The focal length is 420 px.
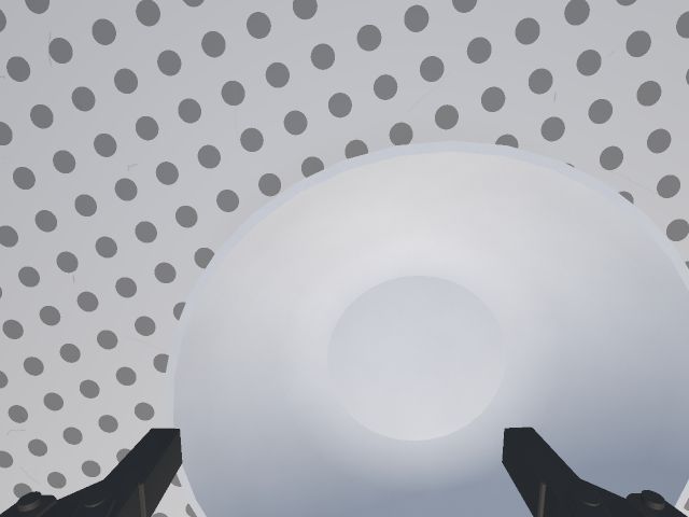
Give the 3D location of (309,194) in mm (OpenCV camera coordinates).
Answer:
(-11, -19, 126)

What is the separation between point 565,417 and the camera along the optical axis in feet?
0.568

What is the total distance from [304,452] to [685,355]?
0.478 ft

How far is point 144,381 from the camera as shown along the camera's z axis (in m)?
0.191

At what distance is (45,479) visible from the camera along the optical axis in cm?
20.3

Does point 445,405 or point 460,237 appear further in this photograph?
point 445,405

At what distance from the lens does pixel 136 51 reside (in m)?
0.162

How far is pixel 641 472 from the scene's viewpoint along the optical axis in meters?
0.152

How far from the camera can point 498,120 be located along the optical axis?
16.5 cm

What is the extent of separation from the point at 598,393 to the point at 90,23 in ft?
0.799

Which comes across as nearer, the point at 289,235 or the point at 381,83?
the point at 289,235

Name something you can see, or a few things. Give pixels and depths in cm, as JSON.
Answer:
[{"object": "bowl", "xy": [431, 341], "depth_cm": 18.1}]

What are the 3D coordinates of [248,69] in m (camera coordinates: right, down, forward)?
(-0.037, -0.074, 0.163)

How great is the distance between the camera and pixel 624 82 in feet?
0.529

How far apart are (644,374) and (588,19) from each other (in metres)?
0.132

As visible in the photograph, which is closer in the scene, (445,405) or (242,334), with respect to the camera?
(242,334)

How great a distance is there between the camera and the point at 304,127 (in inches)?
6.57

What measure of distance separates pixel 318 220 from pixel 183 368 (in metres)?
0.067
